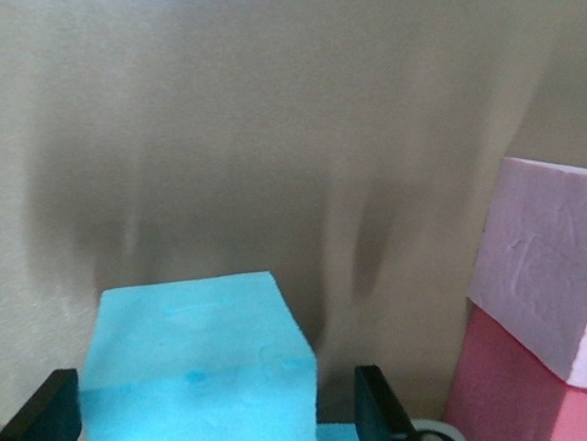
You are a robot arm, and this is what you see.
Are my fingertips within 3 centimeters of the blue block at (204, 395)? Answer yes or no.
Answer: No.
